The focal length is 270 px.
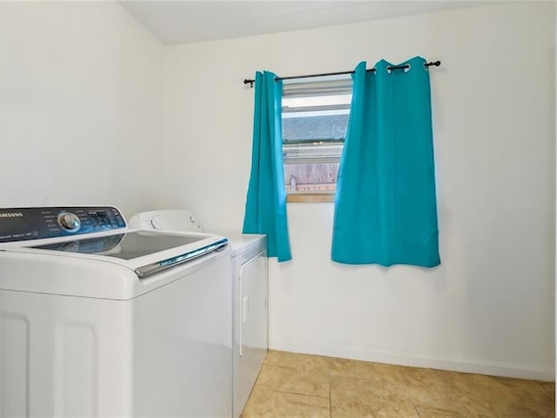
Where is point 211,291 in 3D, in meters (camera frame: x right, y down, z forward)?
(-0.26, 0.32, 1.04)

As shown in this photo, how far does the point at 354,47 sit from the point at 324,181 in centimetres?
95

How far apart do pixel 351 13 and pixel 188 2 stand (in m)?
1.06

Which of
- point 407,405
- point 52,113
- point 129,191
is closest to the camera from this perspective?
point 52,113

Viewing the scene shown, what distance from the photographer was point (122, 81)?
5.63ft

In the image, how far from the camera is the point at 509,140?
5.89ft

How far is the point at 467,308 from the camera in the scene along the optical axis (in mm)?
1855

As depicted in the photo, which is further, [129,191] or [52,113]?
[129,191]

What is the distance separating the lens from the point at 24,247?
0.83 meters

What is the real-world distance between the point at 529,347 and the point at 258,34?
110 inches

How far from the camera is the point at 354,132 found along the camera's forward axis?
72.8 inches

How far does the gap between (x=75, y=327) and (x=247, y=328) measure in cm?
104

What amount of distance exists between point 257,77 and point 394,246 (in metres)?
1.51

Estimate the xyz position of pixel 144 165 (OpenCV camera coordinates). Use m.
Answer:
(-0.99, -0.32, 1.96)

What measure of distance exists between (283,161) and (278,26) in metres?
0.95

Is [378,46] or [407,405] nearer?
[407,405]

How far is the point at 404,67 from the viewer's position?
1815 millimetres

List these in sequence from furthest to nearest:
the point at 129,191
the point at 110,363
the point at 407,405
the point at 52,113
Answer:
1. the point at 129,191
2. the point at 407,405
3. the point at 52,113
4. the point at 110,363

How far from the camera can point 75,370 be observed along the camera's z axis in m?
0.64

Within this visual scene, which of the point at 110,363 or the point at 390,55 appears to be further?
the point at 390,55

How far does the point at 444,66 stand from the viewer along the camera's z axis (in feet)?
6.07

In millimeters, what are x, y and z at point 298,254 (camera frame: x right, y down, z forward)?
(143, 339, 2028)

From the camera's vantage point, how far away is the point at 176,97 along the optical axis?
217 centimetres
